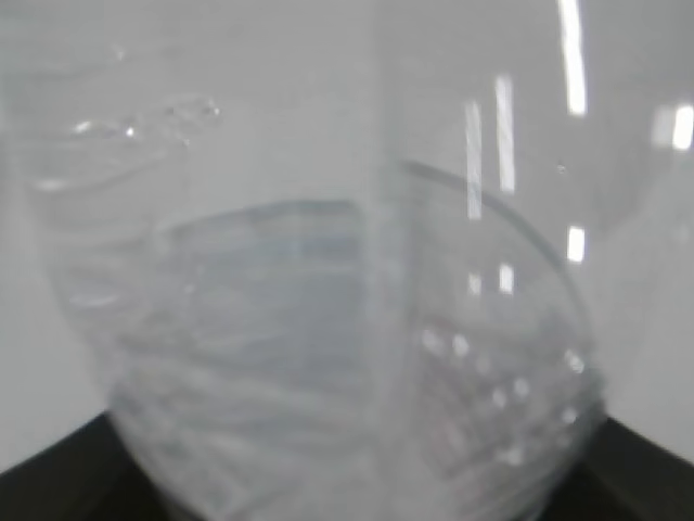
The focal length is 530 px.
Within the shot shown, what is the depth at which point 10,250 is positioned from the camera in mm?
410

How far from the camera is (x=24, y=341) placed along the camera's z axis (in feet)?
1.30

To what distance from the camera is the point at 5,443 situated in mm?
390

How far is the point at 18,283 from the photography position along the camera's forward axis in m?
0.41

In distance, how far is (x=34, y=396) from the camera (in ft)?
1.28

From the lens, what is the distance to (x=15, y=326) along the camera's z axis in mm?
400
